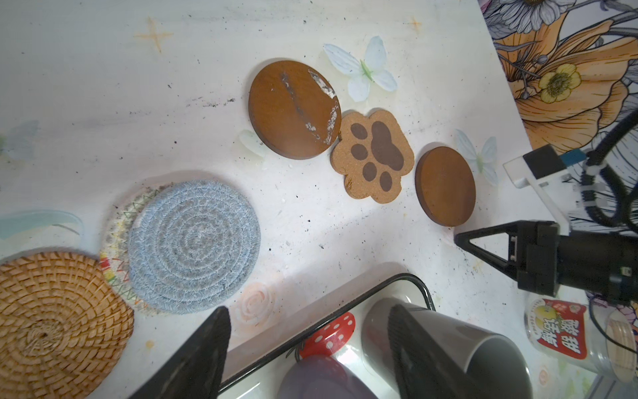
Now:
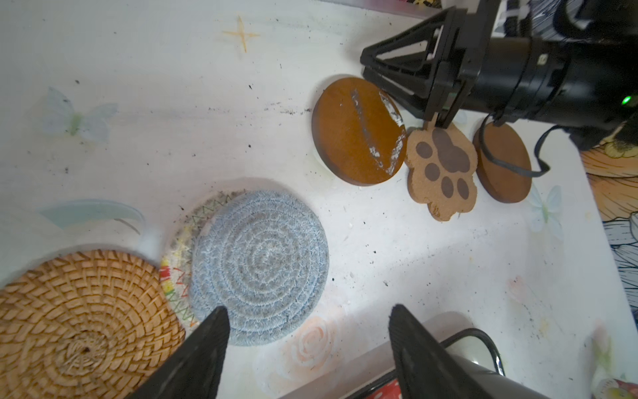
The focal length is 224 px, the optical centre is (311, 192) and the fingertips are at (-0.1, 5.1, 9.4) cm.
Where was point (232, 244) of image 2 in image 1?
[163, 231]
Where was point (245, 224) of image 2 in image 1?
[175, 213]
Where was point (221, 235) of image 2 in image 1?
[152, 225]
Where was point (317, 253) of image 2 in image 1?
[248, 228]
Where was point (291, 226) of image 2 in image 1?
[220, 209]
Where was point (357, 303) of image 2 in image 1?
[295, 267]
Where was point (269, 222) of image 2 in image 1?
[198, 208]
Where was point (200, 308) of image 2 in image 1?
[139, 288]
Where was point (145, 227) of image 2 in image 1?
[83, 228]
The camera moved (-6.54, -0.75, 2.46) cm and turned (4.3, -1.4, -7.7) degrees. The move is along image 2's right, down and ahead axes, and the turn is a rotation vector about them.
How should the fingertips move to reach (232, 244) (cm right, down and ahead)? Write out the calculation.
Same point in image 1: (163, 231)
Lens distortion: small
With the camera's turn undone = (163, 231) rotated by (-4.3, 1.4, 7.7) degrees = (164, 228)
Shift in x = 164 - 232 = -68 px
Pixels from centre = 164 - 311 = -147 px
Depth = (focal length * move right - pixels from centre * move ahead) / shift = (224 * (-6.54) - (-147) * 2.46) / (-68) = (-1464.96 - (-361.62)) / (-68) = -1103.34 / (-68) = 16.2 cm
Right of the camera: about -5.7 cm
Down from the camera: about 3.5 cm
From the fingertips = (right, down, depth) - fingertips = (-5.7, 3.5, 16.2) - (-0.1, 5.1, 9.4) = (-5.6, -1.6, 6.8) cm
Is that point where the fingertips would close? no
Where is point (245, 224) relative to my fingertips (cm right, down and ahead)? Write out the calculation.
Same point in image 1: (175, 213)
Lens distortion: small
With the camera's turn undone = (175, 213) rotated by (-4.3, 1.4, 7.7) degrees = (179, 212)
Shift in x = 179 - 245 = -66 px
Pixels from centre = 179 - 311 = -132 px
Depth = (focal length * move right - pixels from centre * move ahead) / shift = (224 * (-6.54) - (-132) * 2.46) / (-66) = (-1464.96 - (-324.72)) / (-66) = -1140.24 / (-66) = 17.3 cm
Right of the camera = (x - centre x) * depth / focal length = (245 - 311) * 17.3 / 224 = -5.1 cm
Down from the camera = (y - centre y) * depth / focal length = (224 - 192) * 17.3 / 224 = 2.5 cm
From the fingertips = (right, down, depth) - fingertips = (-5.1, 2.5, 17.3) - (-0.1, 5.1, 9.4) = (-5.0, -2.6, 7.9) cm
Is that point where the fingertips would close? no
